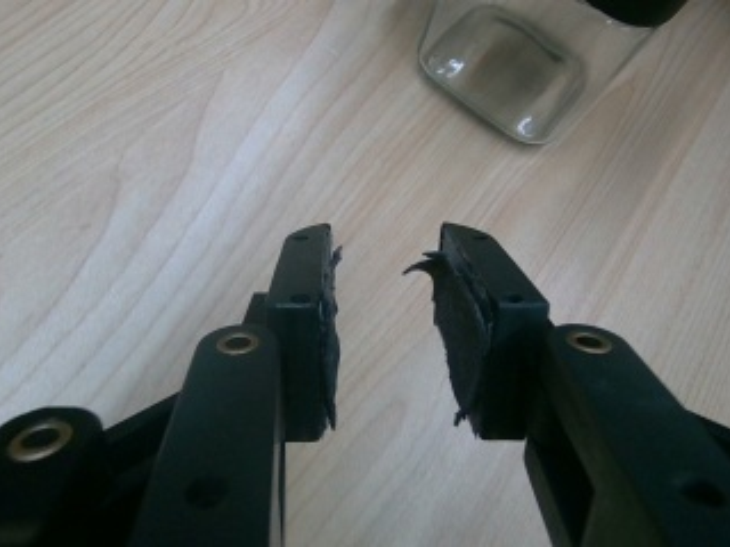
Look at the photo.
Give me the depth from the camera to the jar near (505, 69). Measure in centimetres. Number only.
22.3
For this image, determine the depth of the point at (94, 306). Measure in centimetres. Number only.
15.8
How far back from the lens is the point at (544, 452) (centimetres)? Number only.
7.4
